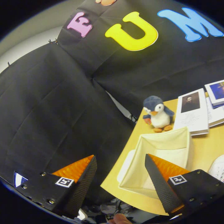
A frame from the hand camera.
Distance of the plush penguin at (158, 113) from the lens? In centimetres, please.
Roughly 45.7 centimetres.
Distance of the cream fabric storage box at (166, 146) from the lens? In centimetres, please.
Roughly 36.9 centimetres.
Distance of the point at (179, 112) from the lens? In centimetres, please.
Roughly 43.4 centimetres.
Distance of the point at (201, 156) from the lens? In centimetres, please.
Roughly 23.9 centimetres.
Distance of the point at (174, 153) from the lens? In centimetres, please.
Roughly 34.5 centimetres.
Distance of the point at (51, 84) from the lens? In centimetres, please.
Roughly 79.6 centimetres.
